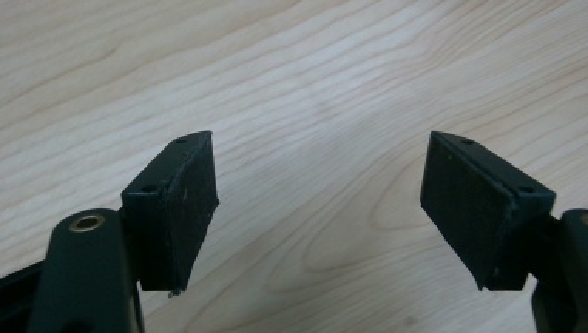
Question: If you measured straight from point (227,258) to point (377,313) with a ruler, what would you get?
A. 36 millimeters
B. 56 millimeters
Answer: B

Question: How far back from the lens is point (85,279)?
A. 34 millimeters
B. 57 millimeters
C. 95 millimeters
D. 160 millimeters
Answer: B

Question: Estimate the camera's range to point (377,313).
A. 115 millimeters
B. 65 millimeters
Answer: A

